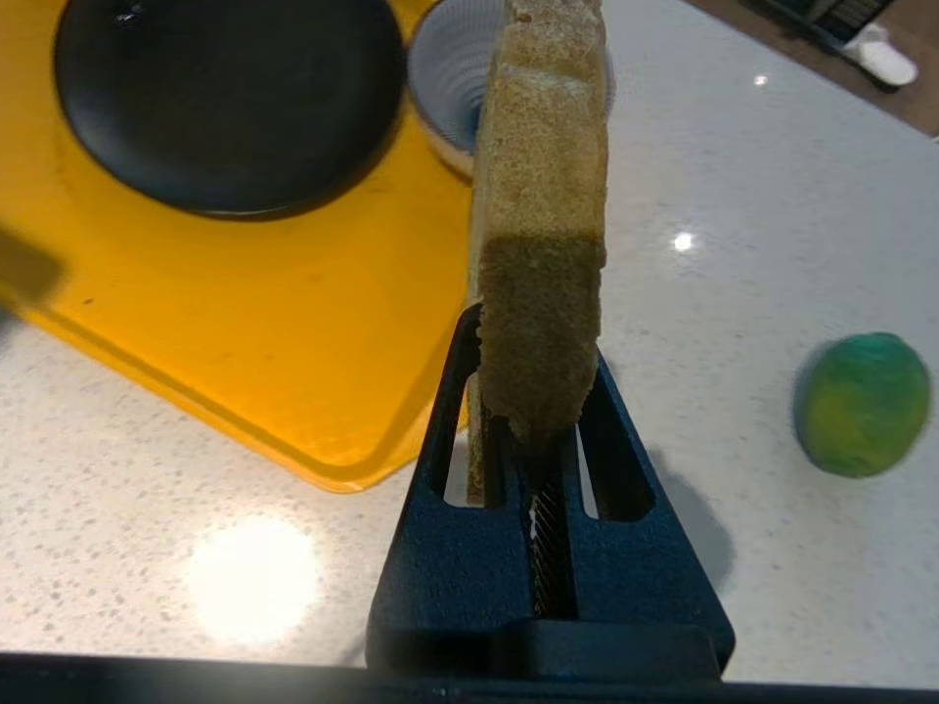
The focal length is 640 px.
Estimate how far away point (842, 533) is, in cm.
37.7
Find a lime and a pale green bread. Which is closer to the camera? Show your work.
Lime: pixel (862, 403), depth ~ 33.3 cm
Pale green bread: pixel (540, 224), depth ~ 7.9 cm
Comparison: 7.9 < 33.3
Answer: pale green bread
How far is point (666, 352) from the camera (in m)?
0.386
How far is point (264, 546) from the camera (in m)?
0.337
